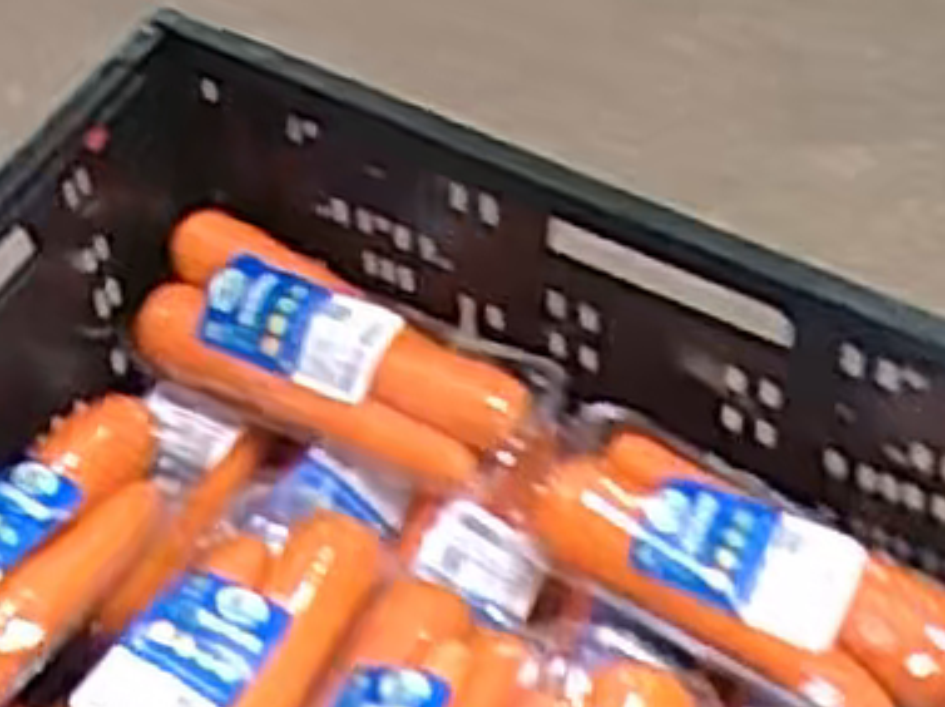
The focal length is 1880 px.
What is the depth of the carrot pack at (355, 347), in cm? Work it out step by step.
Endpoints: (167, 281), (543, 459)
Real size ~ 22.0 cm
Size in pixels = sqrt((543 - 167)**2 + (459 - 281)**2) = 416 px
Distance from the camera = focal length * real size / size in pixels = 1880 * 22.0 / 416 = 99.4 cm
